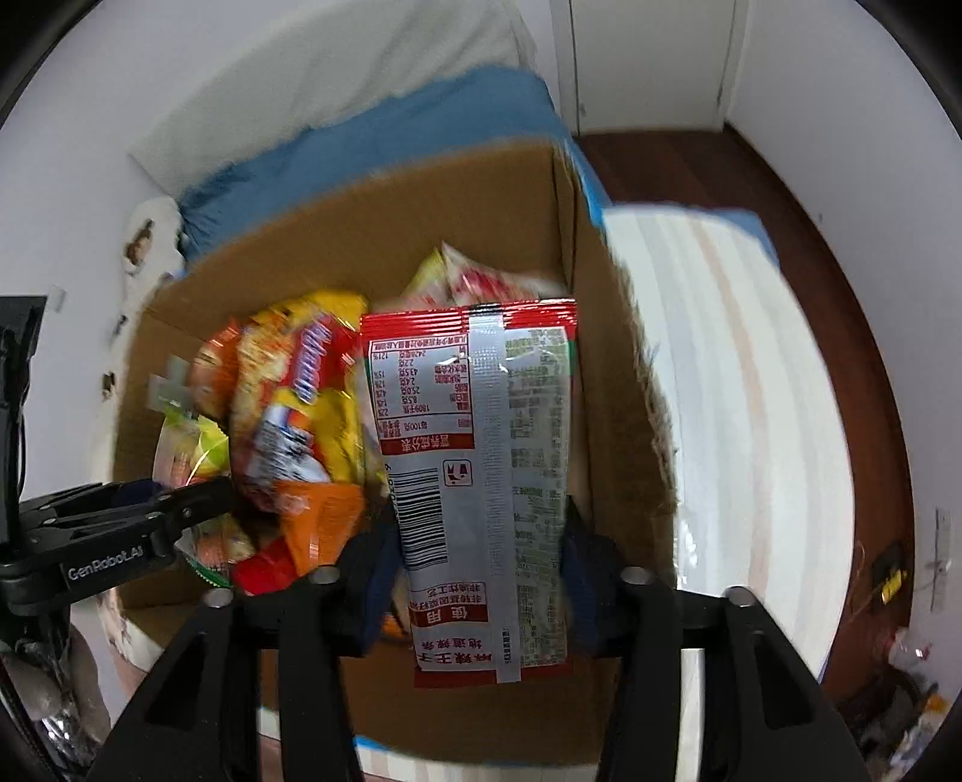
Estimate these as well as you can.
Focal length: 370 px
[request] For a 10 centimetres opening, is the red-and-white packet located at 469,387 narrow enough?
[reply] yep
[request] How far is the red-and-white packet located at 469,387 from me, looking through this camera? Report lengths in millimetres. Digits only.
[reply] 90
